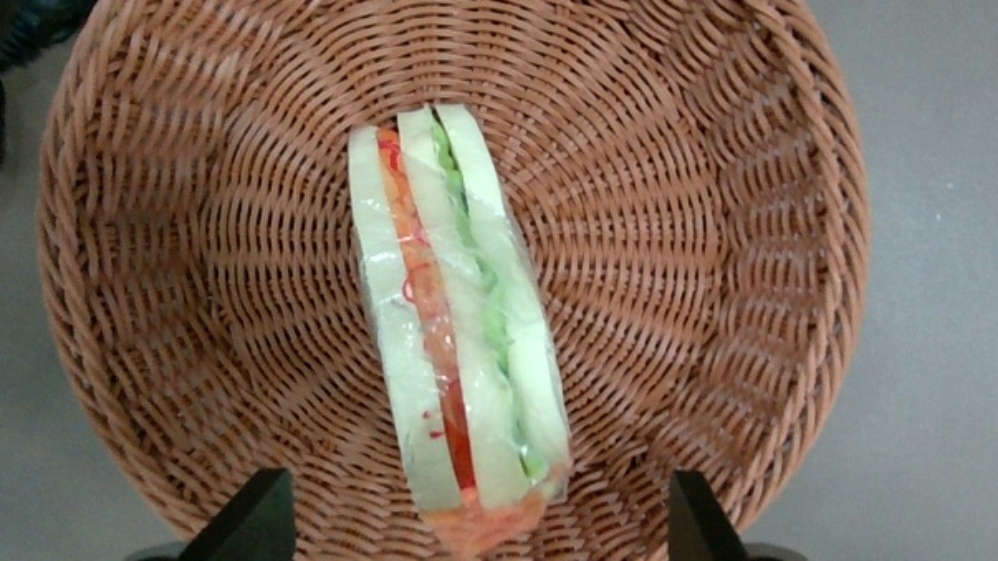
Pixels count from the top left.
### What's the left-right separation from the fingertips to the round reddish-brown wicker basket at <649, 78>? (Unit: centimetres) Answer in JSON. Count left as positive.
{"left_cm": -5.9}

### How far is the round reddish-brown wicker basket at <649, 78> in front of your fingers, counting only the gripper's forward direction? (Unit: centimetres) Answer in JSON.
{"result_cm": 11.2}

